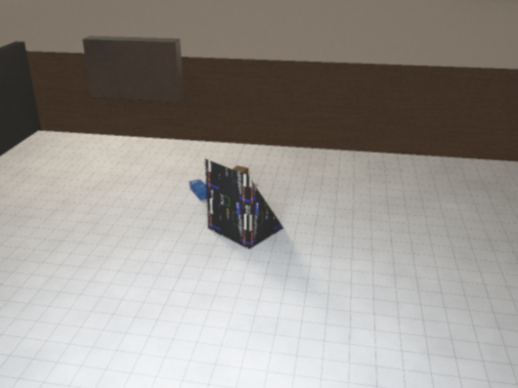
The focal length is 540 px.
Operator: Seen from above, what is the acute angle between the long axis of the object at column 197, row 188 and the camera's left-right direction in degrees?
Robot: around 63 deg
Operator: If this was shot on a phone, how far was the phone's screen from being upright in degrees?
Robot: around 28 deg
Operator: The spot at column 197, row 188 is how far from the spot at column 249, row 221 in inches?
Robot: around 8 inches
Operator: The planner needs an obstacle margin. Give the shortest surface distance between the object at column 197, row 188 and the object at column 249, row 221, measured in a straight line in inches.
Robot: around 3 inches
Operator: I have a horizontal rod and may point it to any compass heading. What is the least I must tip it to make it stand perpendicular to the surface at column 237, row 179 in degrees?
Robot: around 0 deg
